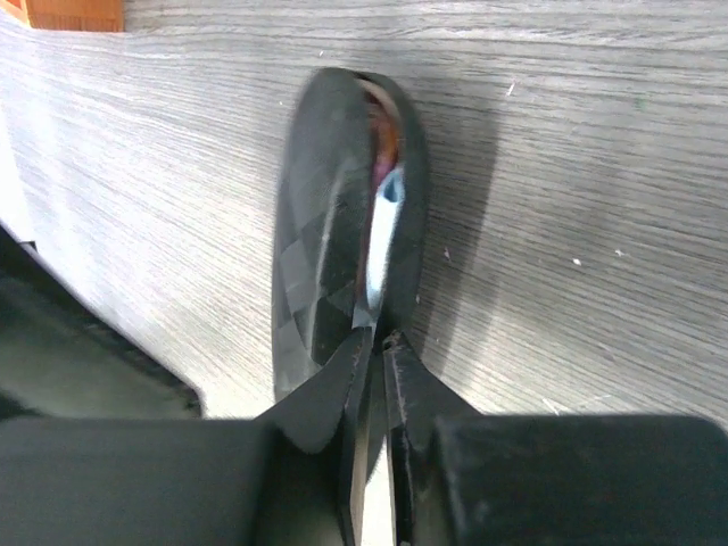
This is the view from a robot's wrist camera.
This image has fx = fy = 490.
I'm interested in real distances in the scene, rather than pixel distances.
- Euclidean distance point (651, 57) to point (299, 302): 4.4 in
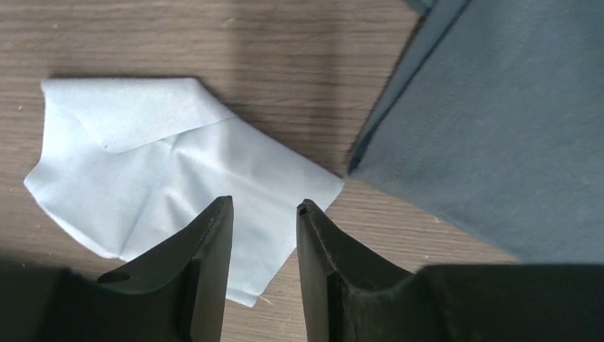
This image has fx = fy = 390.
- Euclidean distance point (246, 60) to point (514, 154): 4.1 in
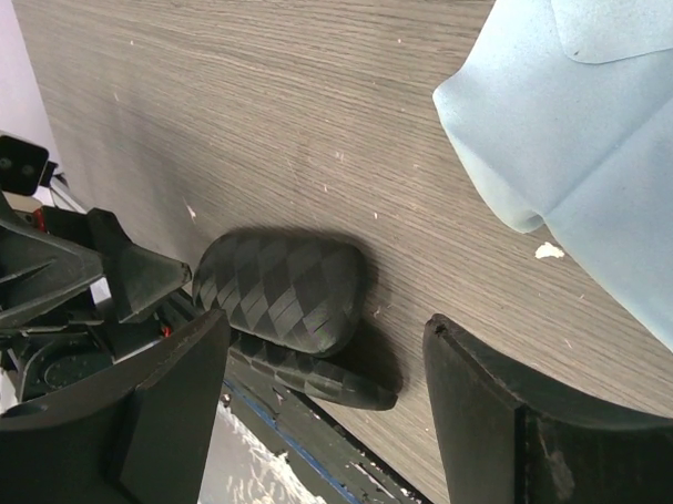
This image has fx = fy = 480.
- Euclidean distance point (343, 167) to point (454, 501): 6.3 in
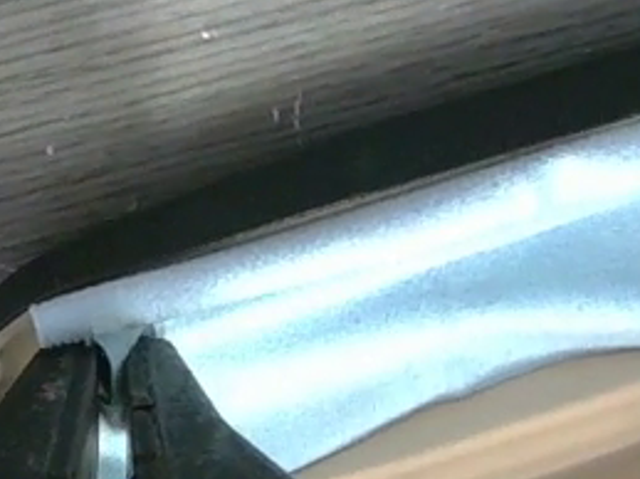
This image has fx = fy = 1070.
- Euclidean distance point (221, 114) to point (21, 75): 1.0 in
